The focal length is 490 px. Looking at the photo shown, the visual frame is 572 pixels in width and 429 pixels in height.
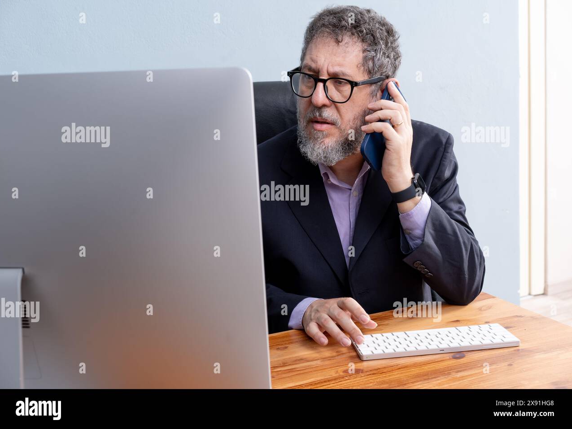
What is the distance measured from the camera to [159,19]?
1835 millimetres

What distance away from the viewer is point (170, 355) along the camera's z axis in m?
0.55

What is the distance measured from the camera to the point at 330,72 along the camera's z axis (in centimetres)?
126

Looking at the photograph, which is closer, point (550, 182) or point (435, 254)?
point (435, 254)

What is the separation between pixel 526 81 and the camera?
301 cm

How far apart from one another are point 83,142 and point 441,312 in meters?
0.85

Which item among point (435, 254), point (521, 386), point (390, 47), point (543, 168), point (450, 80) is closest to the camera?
point (521, 386)

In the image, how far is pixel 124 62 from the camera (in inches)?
72.3

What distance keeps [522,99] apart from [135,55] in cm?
233

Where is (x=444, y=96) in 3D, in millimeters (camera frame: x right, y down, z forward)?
(720, -536, 2250)

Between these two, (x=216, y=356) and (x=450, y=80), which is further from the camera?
(x=450, y=80)

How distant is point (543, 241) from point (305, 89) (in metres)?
2.51

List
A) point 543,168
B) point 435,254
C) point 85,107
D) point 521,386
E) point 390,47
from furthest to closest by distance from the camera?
point 543,168 > point 390,47 > point 435,254 > point 521,386 > point 85,107

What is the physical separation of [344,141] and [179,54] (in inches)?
35.3

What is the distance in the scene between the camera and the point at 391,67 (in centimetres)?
141

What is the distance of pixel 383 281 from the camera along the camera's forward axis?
1.25 meters

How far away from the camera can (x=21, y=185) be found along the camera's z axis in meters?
0.52

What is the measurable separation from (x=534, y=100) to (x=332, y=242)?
241 centimetres

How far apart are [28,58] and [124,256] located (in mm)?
1548

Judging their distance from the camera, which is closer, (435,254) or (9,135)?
(9,135)

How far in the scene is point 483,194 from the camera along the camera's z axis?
241 centimetres
